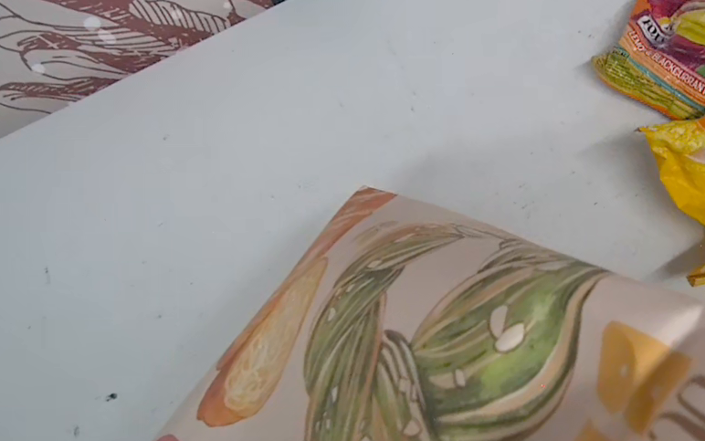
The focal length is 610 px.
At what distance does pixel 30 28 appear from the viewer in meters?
0.564

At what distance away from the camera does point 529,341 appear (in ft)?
0.375

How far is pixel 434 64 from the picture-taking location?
473mm

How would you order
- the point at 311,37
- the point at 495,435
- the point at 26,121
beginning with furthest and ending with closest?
the point at 26,121, the point at 311,37, the point at 495,435

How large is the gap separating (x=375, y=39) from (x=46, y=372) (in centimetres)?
30.3

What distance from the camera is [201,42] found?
0.585 metres

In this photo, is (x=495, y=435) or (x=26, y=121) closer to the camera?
(x=495, y=435)

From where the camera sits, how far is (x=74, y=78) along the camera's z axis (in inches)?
23.48

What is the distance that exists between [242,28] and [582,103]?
0.298 m

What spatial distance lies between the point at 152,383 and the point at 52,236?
0.496 feet

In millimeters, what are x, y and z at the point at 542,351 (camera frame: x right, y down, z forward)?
(35, 23, 110)

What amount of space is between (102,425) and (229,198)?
151 mm

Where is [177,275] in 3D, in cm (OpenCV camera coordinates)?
(-10.4, 3.4, 45.8)

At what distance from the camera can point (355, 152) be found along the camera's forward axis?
1.499 feet

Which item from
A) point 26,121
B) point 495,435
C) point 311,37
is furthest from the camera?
point 26,121

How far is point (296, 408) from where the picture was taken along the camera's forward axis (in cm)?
17.5

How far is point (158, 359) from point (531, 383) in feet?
1.162

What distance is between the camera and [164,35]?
58.7 centimetres

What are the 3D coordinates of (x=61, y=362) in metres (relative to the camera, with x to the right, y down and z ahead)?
(-0.168, 0.083, 0.456)

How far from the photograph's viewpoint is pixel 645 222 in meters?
0.342

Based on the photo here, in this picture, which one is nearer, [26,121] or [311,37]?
[311,37]

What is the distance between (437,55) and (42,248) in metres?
0.302
